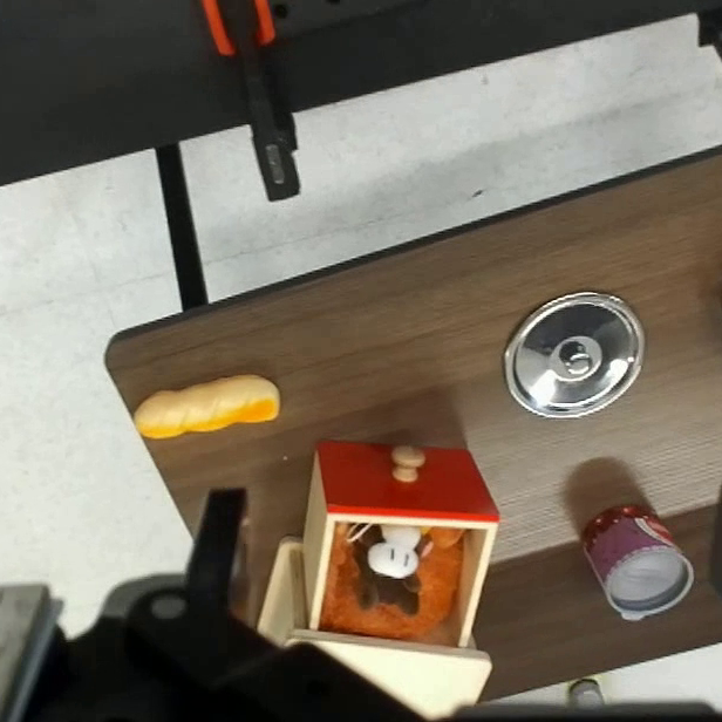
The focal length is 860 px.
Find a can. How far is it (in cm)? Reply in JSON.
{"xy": [637, 564], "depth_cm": 61.9}
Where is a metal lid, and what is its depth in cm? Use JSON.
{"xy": [576, 354], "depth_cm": 60.0}
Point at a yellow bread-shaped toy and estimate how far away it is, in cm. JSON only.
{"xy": [208, 408], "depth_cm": 59.3}
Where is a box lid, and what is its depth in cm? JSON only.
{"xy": [410, 669], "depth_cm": 60.9}
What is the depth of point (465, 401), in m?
0.62
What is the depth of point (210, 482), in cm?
64.7
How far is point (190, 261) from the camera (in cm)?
105.0
